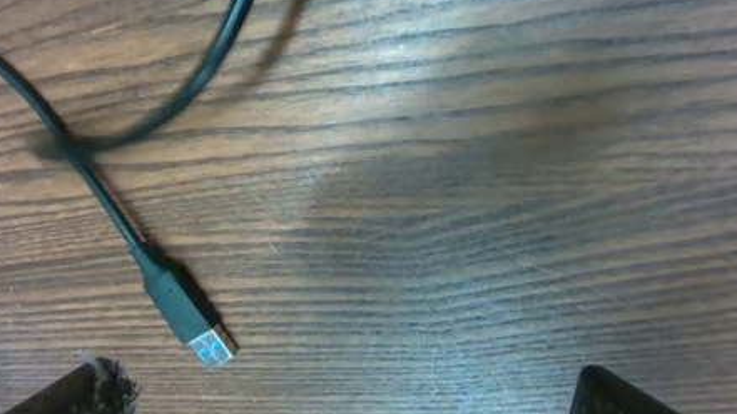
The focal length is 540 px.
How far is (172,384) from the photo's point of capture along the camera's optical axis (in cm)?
20.1

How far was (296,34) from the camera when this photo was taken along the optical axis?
6.17 inches

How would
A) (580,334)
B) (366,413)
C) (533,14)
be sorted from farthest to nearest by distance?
1. (366,413)
2. (580,334)
3. (533,14)

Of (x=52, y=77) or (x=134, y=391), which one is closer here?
(x=52, y=77)

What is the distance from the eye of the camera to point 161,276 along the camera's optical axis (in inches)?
7.15

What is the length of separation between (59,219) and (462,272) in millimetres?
143

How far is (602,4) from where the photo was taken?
13.8 cm

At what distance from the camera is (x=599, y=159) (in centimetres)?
14.8

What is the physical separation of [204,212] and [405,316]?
74 mm

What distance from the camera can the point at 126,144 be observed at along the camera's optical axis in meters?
0.18

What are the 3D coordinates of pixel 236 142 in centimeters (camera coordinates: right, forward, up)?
(-4.2, 17.0, 2.0)

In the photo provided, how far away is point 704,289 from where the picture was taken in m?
0.15

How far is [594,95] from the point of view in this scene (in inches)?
5.68

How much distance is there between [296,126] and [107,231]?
0.268 ft

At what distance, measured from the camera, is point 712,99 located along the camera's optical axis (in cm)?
13.8

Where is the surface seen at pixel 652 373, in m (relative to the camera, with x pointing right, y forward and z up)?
(0.083, 0.161, -0.049)

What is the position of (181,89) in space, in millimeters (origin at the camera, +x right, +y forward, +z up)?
(-59, 169, 37)

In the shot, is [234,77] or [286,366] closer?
[234,77]

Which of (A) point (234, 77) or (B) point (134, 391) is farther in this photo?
(B) point (134, 391)

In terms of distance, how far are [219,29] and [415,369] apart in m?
0.12

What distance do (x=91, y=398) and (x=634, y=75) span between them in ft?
0.46

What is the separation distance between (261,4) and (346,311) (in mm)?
99

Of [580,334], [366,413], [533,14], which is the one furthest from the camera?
[366,413]
